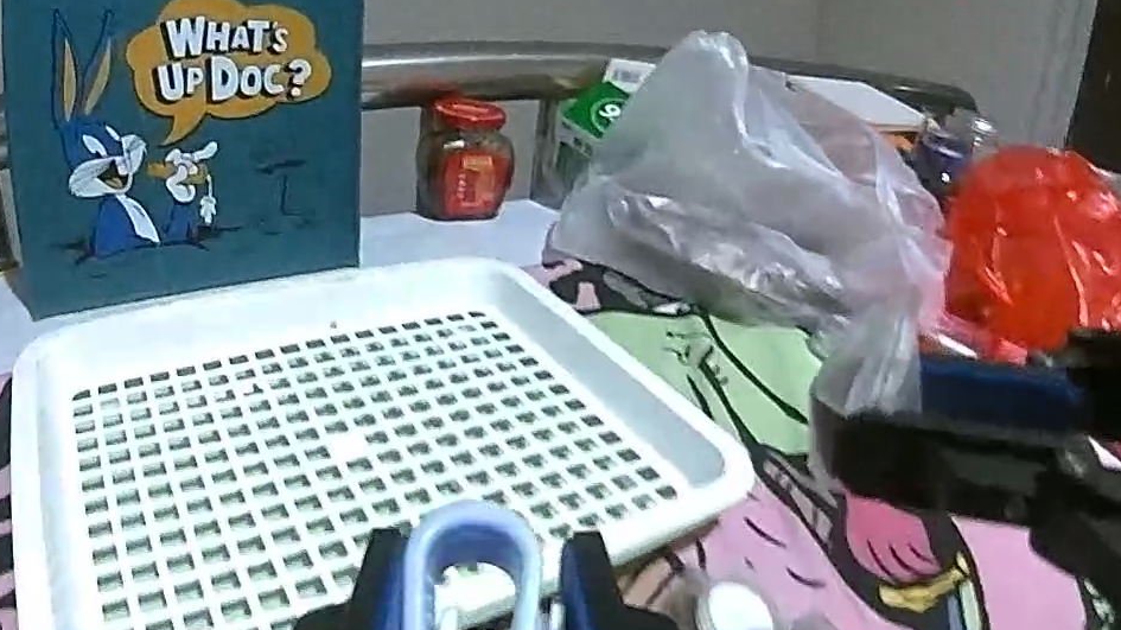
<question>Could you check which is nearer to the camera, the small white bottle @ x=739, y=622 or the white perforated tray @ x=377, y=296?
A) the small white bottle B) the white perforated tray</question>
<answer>A) the small white bottle</answer>
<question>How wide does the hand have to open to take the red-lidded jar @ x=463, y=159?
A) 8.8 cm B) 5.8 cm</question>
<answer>A) 8.8 cm</answer>
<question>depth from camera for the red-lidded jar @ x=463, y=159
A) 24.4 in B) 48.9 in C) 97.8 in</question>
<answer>A) 24.4 in</answer>
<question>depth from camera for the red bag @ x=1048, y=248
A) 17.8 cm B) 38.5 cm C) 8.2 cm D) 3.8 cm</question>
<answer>B) 38.5 cm</answer>
